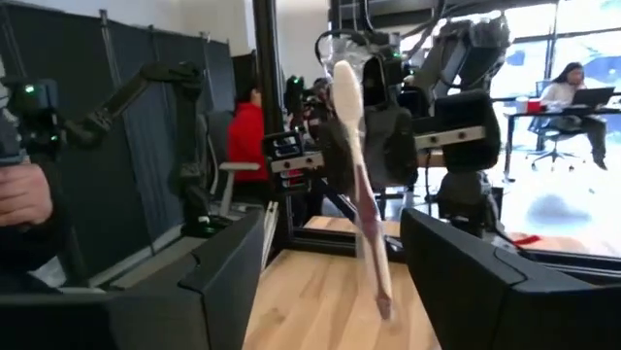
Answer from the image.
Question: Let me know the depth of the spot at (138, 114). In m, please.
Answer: 2.455m

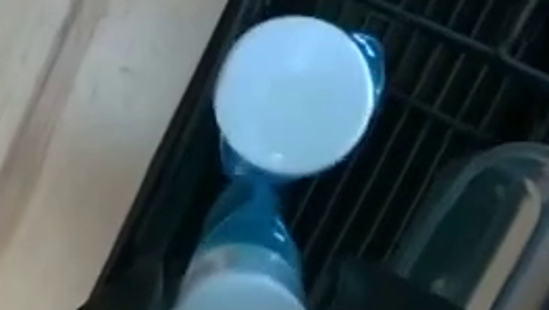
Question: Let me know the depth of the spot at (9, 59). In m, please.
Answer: 0.193m

